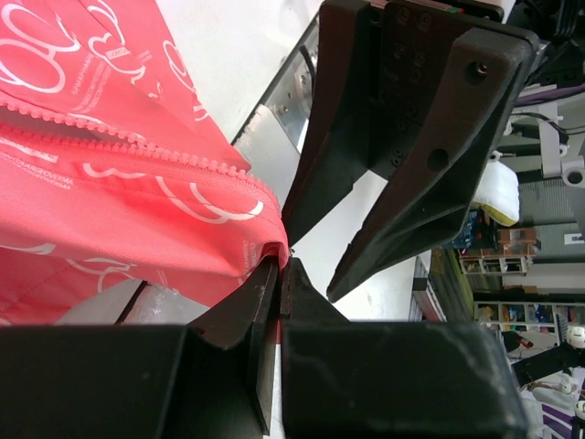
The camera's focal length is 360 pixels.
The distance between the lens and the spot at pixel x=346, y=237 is 50.6 cm.
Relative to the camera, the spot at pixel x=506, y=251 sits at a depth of 529.7 cm.
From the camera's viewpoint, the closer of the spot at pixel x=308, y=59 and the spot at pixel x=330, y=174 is the spot at pixel x=330, y=174.
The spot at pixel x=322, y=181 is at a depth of 19.4 cm.
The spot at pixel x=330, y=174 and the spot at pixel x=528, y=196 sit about 581.5 cm from each other.
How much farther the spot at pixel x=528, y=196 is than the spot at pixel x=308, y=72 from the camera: 453.4 cm.
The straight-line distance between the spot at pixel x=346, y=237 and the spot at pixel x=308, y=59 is 23.6 cm.
